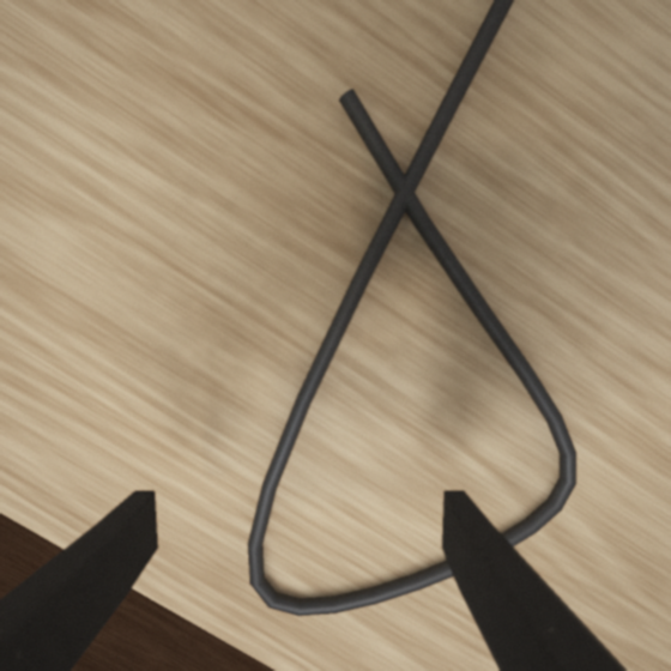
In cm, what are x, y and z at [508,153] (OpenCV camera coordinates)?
(6.3, -6.6, 15.8)

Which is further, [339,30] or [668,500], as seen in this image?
[668,500]

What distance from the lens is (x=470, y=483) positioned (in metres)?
0.174

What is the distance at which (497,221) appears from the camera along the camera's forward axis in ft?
0.528

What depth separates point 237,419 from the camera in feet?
0.556

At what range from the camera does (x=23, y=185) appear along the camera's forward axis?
6.20 inches

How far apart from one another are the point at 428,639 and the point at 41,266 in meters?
0.215

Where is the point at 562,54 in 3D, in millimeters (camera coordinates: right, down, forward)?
(81, -100, 154)

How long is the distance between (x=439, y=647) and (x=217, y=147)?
21.9 centimetres

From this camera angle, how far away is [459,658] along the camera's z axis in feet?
0.602

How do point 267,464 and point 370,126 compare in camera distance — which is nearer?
point 370,126

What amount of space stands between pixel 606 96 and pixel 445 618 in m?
0.213

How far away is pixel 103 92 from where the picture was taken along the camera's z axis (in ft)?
0.504

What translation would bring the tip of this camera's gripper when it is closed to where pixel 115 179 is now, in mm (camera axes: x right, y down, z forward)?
(-69, -112, 28)

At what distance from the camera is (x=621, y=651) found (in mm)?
184

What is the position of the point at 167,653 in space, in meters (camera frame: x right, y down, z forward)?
(-0.187, 0.353, 0.480)

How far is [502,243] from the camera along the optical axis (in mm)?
162

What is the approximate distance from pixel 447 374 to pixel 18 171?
0.175m

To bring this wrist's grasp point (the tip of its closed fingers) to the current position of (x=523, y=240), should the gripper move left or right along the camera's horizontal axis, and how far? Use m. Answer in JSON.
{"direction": "right", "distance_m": 0.081}

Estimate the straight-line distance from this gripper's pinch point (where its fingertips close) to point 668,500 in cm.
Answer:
15.3

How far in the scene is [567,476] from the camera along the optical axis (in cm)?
16.7

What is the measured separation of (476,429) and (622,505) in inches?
2.71

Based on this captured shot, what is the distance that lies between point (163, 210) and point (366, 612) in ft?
0.590
